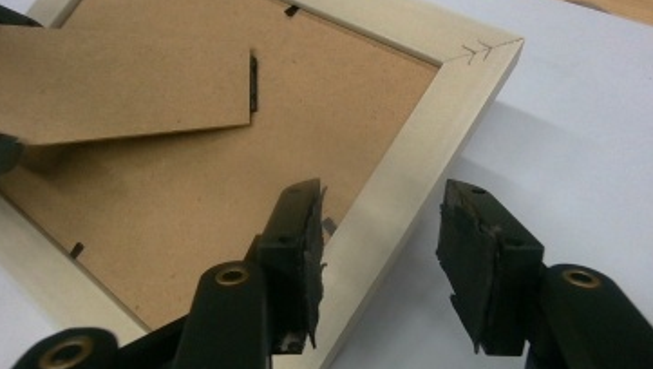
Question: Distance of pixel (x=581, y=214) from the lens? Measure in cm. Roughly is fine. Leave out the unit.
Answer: 19

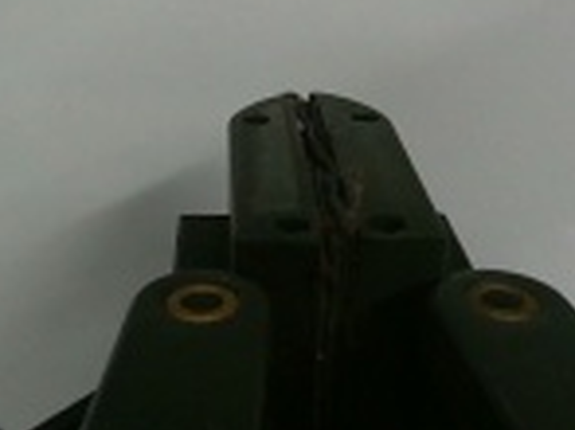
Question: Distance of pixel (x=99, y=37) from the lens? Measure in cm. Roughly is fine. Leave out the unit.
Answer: 16

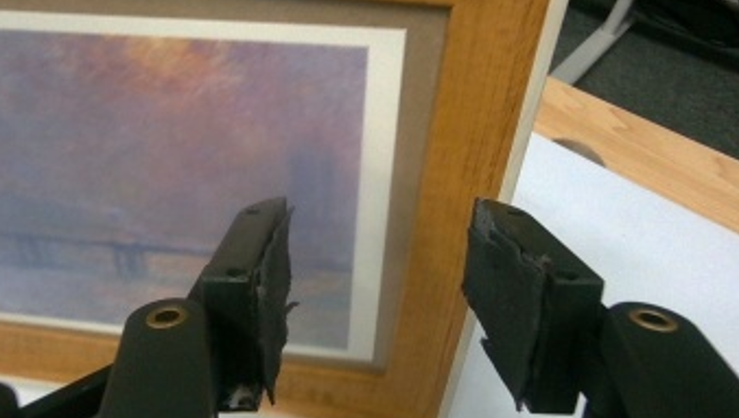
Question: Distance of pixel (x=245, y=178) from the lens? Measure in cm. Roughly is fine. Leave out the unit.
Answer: 13

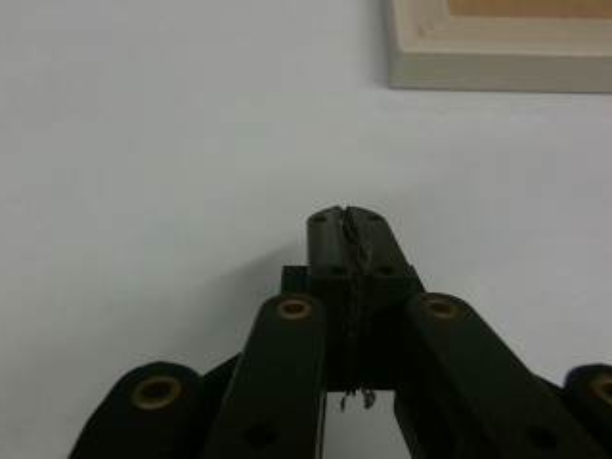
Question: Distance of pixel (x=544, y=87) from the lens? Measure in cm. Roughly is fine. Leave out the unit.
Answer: 17

